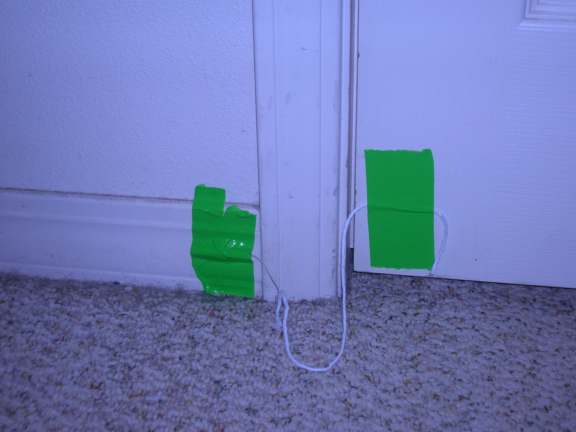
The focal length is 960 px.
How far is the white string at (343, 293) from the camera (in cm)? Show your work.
Endpoints: (285, 350), (438, 209)
Real size ≈ 14.6 cm
Apparent size = sqrt((438 - 285)^2 + (350 - 209)^2) = 208 px
Depth = focal length * real size / apparent size = 960 * 14.6 / 208 = 67.4 cm
